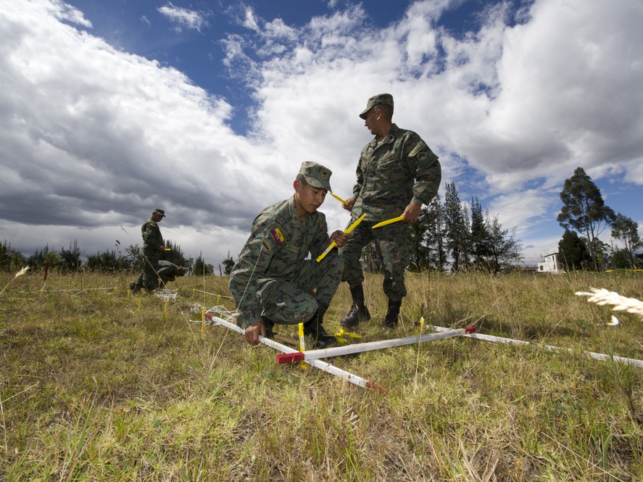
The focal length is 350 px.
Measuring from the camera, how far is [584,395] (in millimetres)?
1876

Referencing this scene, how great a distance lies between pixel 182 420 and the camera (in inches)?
68.1

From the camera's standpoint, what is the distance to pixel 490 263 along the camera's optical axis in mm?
7375

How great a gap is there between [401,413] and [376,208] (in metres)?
2.65

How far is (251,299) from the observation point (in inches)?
115

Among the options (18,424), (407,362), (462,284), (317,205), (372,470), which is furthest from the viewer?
(462,284)

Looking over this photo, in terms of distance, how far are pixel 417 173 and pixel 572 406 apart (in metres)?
2.58

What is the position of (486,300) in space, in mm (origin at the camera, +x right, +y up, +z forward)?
(2508, -902, 5357)

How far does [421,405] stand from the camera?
1.78 metres

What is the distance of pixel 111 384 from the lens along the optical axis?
220cm

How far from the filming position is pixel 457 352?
9.27 ft

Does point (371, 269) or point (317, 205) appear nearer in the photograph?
point (317, 205)

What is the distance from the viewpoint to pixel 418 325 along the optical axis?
12.6 ft

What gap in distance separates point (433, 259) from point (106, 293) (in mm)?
36376

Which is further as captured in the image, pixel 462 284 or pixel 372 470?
pixel 462 284

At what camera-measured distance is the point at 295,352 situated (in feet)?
7.92

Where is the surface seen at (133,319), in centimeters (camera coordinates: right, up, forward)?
(-229, -96, 425)

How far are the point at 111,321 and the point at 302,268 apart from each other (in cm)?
243

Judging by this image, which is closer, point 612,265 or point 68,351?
point 68,351

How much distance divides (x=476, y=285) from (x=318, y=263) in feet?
12.7

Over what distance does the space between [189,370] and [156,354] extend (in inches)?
26.1

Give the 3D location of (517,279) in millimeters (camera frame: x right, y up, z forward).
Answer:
(4337, -848, 7805)

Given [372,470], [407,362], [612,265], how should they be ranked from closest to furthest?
1. [372,470]
2. [407,362]
3. [612,265]
